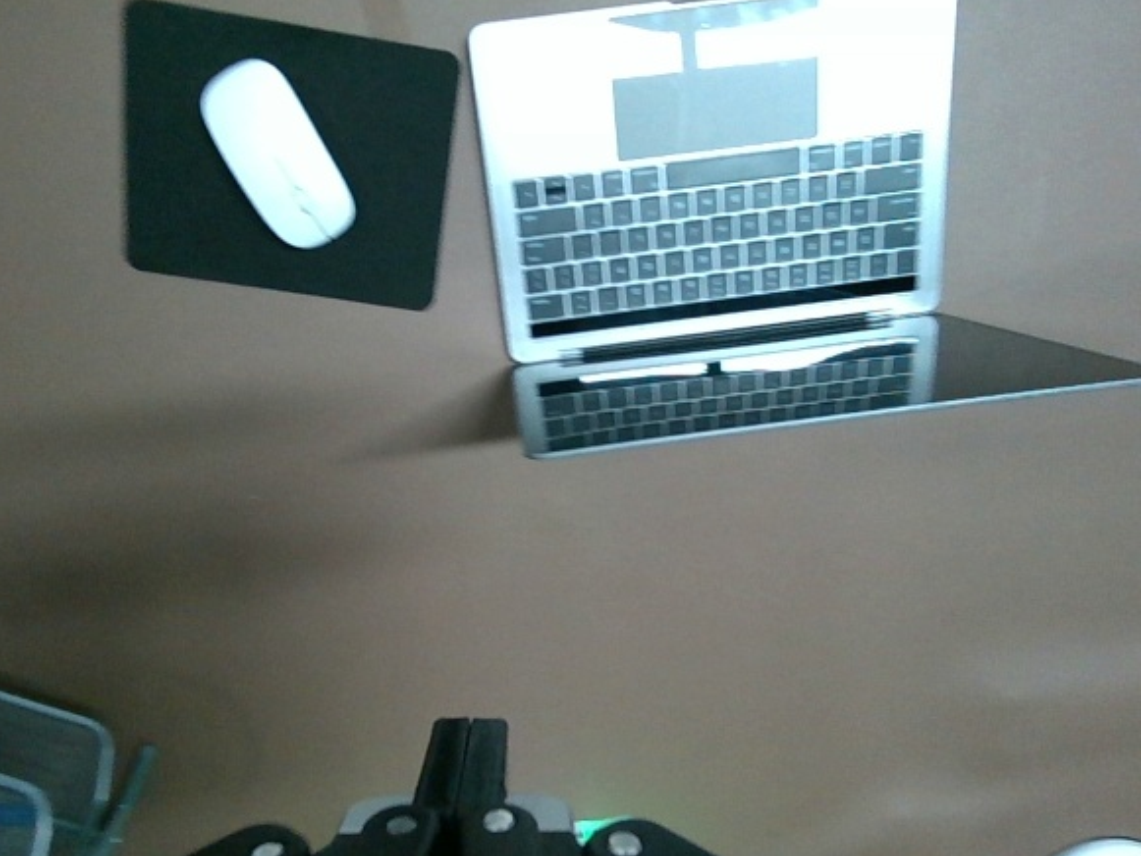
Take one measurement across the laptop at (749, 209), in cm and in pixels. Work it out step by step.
Real span ≈ 30.2 cm
Opposite edges: (496, 241), (944, 185)
Span in the image = √((944 - 496)² + (241 - 185)²) = 451 px
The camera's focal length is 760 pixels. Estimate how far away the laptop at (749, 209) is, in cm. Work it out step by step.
Distance from the camera = focal length · real span / span in the image = 760 · 30.2 / 451 = 50.9 cm
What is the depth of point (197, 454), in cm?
54.5
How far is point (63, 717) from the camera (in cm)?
56.2
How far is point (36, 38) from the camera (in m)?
0.459
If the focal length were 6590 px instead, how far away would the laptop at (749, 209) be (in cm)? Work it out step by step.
Distance from the camera = focal length · real span / span in the image = 6590 · 30.2 / 451 = 441.3 cm
